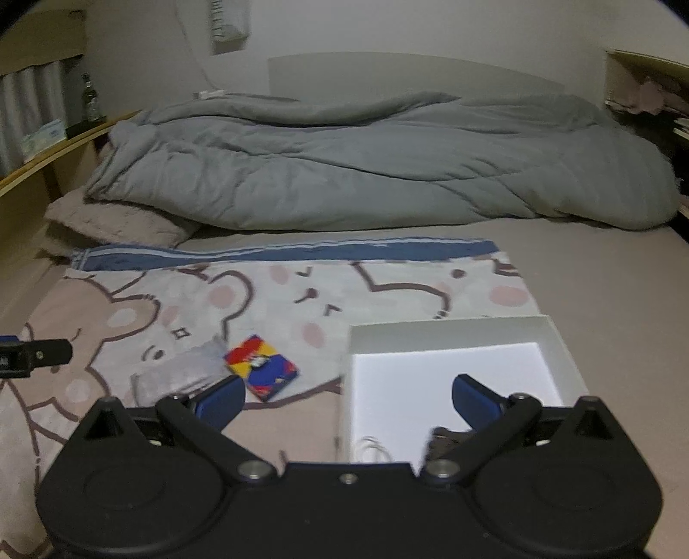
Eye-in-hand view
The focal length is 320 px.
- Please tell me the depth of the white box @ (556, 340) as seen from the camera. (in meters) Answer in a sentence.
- The estimated depth of the white box @ (556, 340) from the camera is 0.349m.
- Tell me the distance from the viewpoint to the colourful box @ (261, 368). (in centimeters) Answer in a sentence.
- From the lens, the colourful box @ (261, 368) is about 38.3cm away.
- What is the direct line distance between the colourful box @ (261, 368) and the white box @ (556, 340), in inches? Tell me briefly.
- Straight-line distance, the colourful box @ (261, 368) to the white box @ (556, 340): 15.0in.
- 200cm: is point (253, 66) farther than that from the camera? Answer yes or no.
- No
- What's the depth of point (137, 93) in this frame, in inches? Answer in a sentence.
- The camera sees point (137, 93) at a depth of 35.7in.
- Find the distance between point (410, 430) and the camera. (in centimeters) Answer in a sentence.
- The camera sees point (410, 430) at a depth of 32.4cm.
